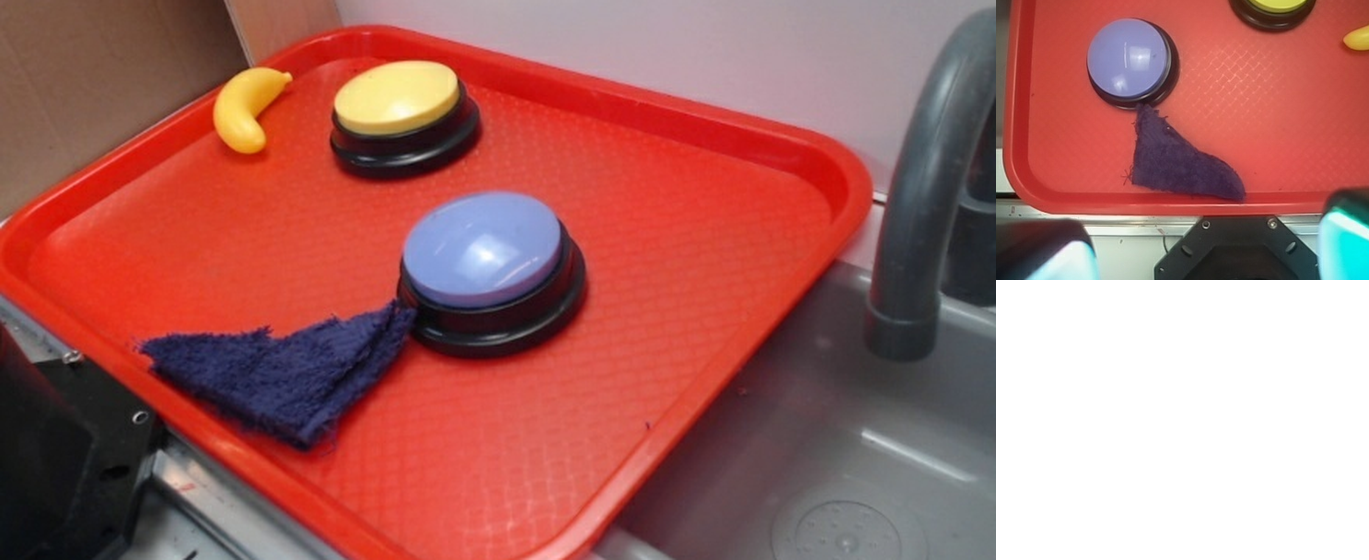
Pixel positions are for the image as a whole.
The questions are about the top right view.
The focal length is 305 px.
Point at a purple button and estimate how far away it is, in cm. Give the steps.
Position in the image: (1129, 59)
Opposite edges: (1087, 61), (1172, 61)
Apparent size = 1172 - 1087 = 85 px
Actual size: about 7.3 cm
Distance from the camera = focal length * actual size / apparent size = 305 * 7.3 / 85 = 26.2 cm
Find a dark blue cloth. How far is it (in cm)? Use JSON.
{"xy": [1178, 163], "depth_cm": 26.8}
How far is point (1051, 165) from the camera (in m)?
0.281
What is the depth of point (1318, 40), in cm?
29.4
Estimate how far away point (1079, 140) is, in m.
0.283
